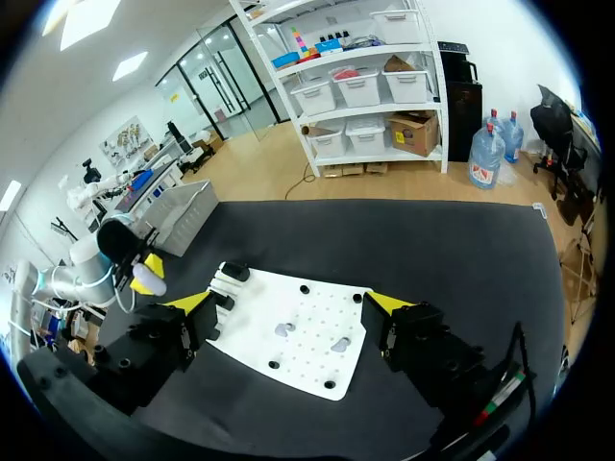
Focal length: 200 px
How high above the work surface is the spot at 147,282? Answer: 0.156 m.
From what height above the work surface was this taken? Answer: 0.273 m.
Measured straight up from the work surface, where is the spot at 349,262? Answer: 0.000 m.
